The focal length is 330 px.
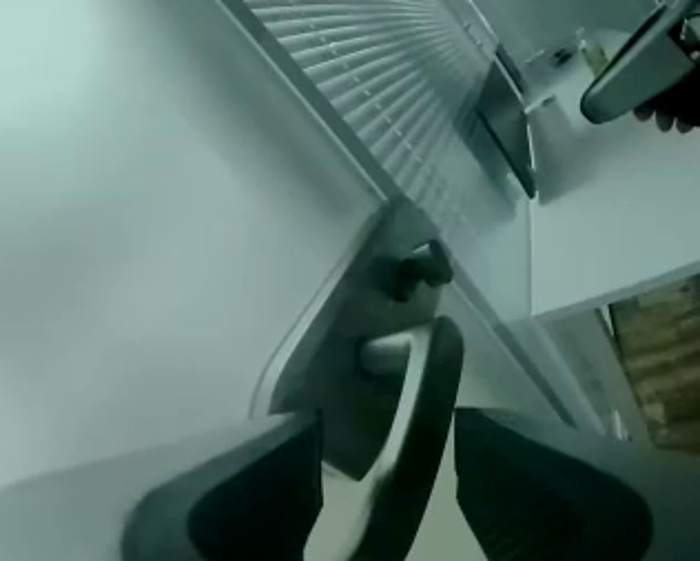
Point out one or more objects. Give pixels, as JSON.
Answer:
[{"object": "lock plate", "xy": [386, 302]}, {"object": "lever", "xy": [397, 455]}]

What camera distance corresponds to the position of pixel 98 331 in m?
0.146

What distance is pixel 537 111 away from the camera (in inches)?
39.90

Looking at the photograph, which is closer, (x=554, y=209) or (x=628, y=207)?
(x=628, y=207)

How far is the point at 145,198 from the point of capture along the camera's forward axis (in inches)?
7.04

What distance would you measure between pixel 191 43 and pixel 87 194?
153mm

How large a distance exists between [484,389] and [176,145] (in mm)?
367

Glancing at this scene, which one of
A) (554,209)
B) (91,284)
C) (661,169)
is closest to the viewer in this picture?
(91,284)

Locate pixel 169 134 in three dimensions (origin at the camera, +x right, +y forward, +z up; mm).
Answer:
(-122, 198, 94)

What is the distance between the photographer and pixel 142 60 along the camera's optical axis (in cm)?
19.3

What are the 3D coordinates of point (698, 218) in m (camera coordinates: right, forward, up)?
(0.477, 0.311, 0.076)

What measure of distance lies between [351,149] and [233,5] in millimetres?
166

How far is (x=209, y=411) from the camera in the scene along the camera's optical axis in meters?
0.172

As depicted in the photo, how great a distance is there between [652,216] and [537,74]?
1.496 m

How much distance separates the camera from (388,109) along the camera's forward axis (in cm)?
41.6

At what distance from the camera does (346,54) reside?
38.9 cm

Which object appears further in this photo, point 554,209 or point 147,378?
point 554,209

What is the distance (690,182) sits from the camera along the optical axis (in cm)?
35.0
